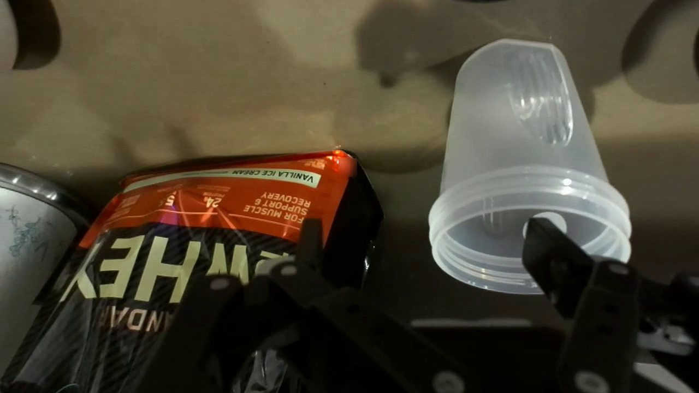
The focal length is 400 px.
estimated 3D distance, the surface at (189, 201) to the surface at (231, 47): 136 mm.
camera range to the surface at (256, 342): 115 mm.
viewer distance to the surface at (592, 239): 204 mm.
